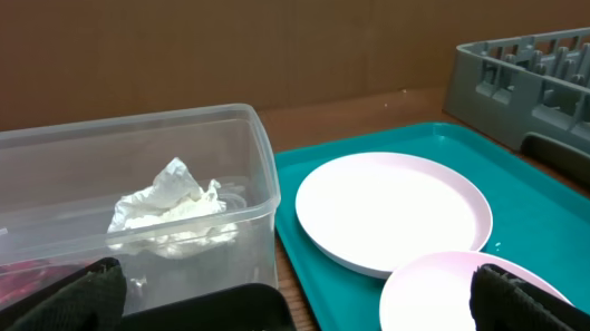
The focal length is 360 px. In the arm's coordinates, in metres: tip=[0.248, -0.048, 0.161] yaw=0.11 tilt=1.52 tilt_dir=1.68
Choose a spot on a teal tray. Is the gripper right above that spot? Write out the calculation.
Teal tray: at (558, 233)
Going straight down, the gripper lands: below the picture
Offset right in the picture ≈ 0.239 m
Offset up in the picture ≈ 0.190 m
Picture right, in the arm's axes = (cos(yaw), sin(yaw)) = (cos(0.11), sin(0.11)) = (0.994, 0.110)
Picture up, in the arm's axes = (-sin(yaw), cos(yaw)) = (-0.110, 0.994)
Move = offset right * picture right + offset up * picture up = 0.239 * (0.994, 0.110) + 0.190 * (-0.110, 0.994) = (0.217, 0.215) m
New position = tip + move = (0.248, -0.048) + (0.217, 0.215) = (0.465, 0.167) m
Length of the move = sqrt(0.217^2 + 0.215^2) = 0.305 m
Lined up (within 0.02 m)? 0.305 >= 0.02, so no
